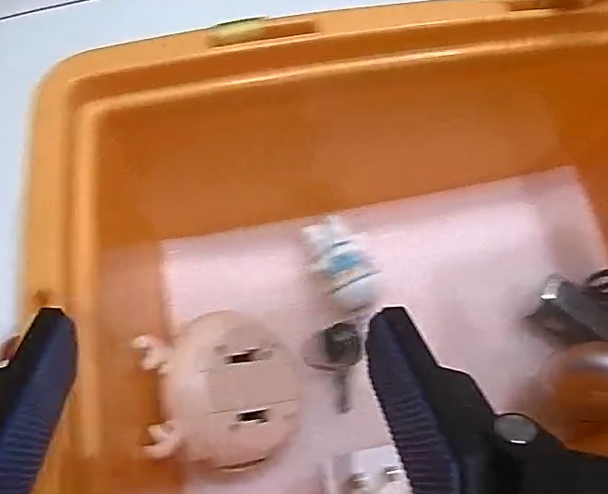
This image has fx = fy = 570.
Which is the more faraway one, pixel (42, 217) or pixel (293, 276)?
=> Pixel (293, 276)
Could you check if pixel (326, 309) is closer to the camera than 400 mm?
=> Yep
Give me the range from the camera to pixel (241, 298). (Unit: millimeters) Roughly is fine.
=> 298 mm
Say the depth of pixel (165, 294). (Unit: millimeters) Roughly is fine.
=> 295 mm
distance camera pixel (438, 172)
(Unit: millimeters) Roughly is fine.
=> 298 mm
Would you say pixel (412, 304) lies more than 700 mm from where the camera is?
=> Nope
